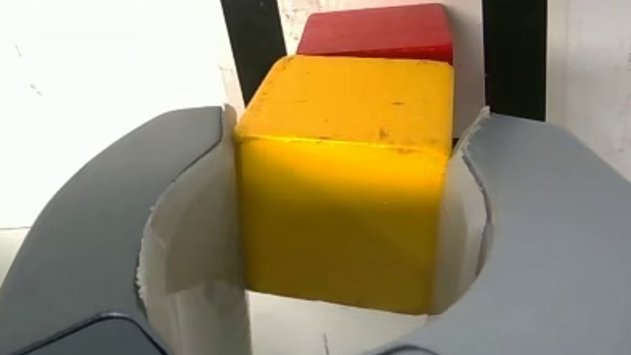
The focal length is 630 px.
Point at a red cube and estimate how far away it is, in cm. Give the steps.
Position in the image: (378, 32)
Opposite edges: (305, 25), (452, 34)
Size in pixels = sqrt((452 - 305)^2 + (34 - 25)^2) = 147 px
Actual size: about 4.3 cm
Depth = focal length * actual size / size in pixels = 630 * 4.3 / 147 = 18.4 cm
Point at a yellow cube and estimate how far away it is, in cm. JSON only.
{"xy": [344, 180], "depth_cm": 11.1}
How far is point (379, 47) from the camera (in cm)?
16.2
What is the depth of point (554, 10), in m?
0.185
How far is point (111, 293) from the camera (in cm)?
7.9
